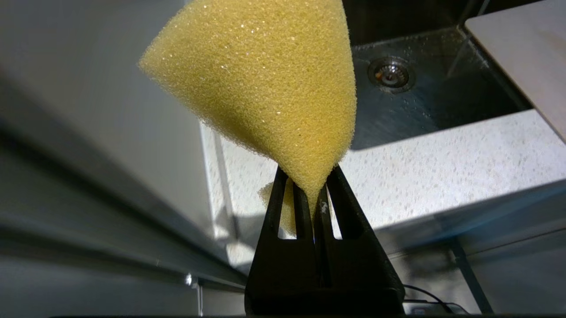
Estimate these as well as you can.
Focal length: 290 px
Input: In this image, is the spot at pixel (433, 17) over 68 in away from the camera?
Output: No.
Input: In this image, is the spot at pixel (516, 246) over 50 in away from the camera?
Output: No.
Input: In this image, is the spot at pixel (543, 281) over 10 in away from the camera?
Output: Yes.
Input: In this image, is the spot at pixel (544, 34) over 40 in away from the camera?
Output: No.
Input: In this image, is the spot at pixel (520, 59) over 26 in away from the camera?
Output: No.
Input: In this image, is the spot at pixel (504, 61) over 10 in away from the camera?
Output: Yes.
